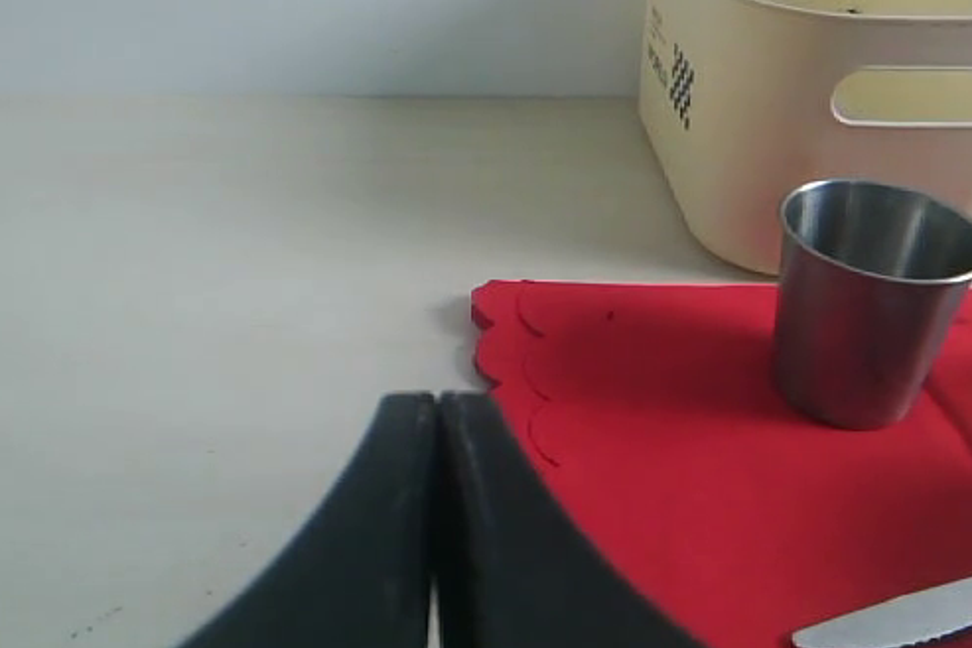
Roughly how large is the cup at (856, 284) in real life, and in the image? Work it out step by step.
True span ~ 10.2 cm
Edge pixels: (793, 404), (908, 189)
Span in pixels = sqrt((908 - 793)**2 + (404 - 189)**2) = 244 px
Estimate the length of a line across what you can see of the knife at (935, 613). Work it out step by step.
True span ~ 1.6 cm
Edge pixels: (928, 589), (942, 637)
Span in pixels = sqrt((942 - 928)**2 + (637 - 589)**2) = 50 px
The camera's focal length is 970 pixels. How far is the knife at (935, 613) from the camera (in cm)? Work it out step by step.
Depth = focal length * true span / span in pixels = 970 * 1.6 / 50 = 31.0 cm
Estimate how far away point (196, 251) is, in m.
0.52
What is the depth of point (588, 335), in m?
0.45
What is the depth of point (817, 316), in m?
0.38
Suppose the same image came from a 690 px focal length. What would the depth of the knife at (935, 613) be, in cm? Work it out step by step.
Depth = focal length * true span / span in pixels = 690 * 1.6 / 50 = 22.1 cm
